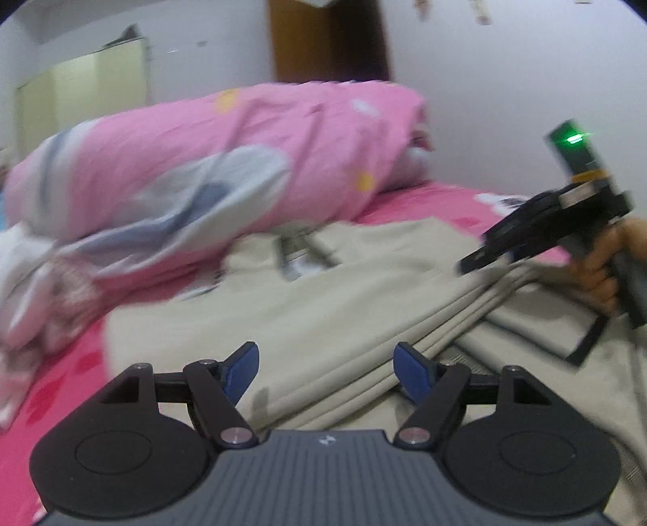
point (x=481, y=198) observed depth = 25 in
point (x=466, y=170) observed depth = 59 in
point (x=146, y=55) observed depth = 57 in
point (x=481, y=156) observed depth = 54 in
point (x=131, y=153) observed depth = 13 in
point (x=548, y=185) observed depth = 42 in
